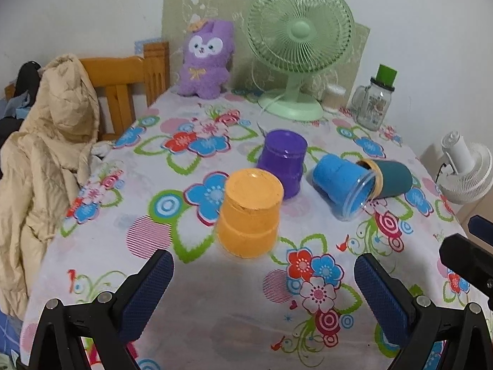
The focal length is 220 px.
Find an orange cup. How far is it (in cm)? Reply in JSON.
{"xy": [248, 217], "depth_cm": 18.4}
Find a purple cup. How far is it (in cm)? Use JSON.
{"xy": [282, 156], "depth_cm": 24.9}
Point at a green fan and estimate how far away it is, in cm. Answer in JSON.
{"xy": [300, 23], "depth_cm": 30.6}
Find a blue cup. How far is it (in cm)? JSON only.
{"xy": [347, 183], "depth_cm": 25.9}
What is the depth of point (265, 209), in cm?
18.1
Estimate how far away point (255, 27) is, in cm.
33.8
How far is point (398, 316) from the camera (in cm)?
6.0
